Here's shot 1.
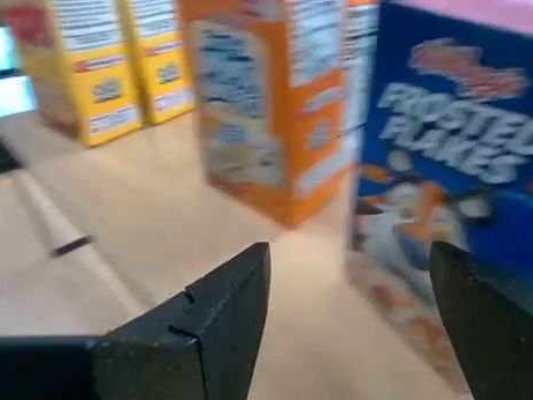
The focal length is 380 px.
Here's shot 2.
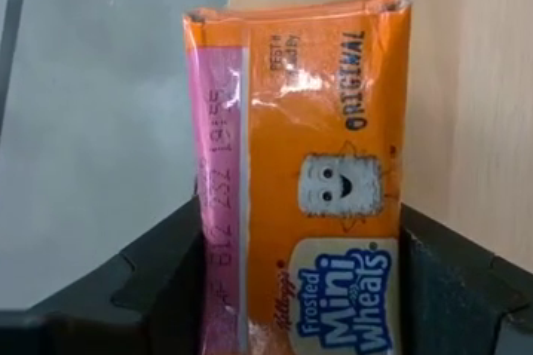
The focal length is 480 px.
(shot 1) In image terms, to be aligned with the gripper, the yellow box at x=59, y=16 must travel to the right.
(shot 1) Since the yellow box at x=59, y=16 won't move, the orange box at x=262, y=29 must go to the left in the image to meet it.
